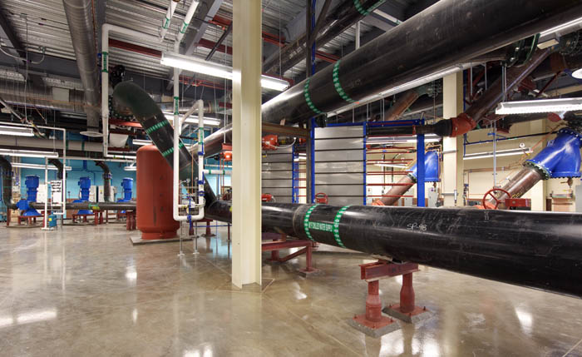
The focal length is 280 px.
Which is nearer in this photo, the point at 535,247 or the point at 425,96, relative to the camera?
the point at 535,247

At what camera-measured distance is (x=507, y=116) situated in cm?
920

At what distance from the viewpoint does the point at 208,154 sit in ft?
28.3

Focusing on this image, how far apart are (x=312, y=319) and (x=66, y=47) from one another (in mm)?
9134

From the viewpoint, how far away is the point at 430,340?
2.58 metres

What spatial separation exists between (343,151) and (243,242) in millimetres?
3420

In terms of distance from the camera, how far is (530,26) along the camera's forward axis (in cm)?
219

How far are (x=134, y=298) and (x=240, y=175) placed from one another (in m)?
2.09

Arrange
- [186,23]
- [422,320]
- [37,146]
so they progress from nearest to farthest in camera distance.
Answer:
[422,320], [186,23], [37,146]

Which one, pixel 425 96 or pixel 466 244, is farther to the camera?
pixel 425 96

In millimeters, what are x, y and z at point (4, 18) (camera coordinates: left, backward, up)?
(6192, -6090, 3451)

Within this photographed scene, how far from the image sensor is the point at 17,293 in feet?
12.6

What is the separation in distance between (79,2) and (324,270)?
5.59 m

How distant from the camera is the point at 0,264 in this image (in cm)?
542

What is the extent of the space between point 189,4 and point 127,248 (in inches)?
226

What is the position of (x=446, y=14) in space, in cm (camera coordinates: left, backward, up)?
(-142, -257, 149)

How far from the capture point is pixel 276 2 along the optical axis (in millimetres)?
5926

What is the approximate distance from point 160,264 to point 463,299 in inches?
197

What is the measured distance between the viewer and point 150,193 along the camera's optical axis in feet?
24.1

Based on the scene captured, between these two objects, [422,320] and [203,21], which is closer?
[422,320]

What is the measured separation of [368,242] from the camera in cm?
292

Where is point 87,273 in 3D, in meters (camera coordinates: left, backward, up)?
(3.46, -4.79, -1.61)

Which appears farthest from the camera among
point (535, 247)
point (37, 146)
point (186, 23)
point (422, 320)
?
point (37, 146)
